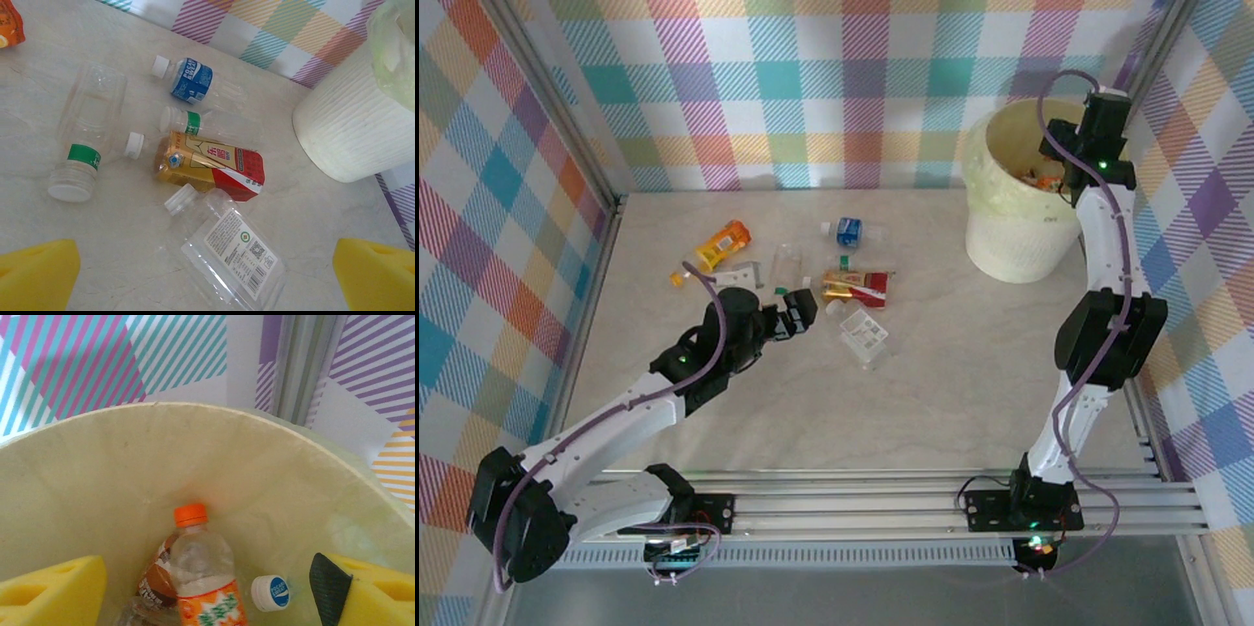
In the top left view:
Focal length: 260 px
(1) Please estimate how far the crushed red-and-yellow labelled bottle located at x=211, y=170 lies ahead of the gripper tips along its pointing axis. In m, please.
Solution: Roughly 0.202 m ahead of the tips.
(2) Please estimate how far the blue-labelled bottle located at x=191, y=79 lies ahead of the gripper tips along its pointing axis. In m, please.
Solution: Roughly 0.327 m ahead of the tips.
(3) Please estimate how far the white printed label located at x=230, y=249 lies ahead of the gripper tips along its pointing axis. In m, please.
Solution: Roughly 0.138 m ahead of the tips.
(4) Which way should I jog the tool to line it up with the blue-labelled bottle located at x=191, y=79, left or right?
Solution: It's left for the blue-labelled bottle located at x=191, y=79.
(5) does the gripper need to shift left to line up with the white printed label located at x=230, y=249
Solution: No
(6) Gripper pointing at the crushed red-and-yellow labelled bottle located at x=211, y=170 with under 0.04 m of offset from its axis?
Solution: No
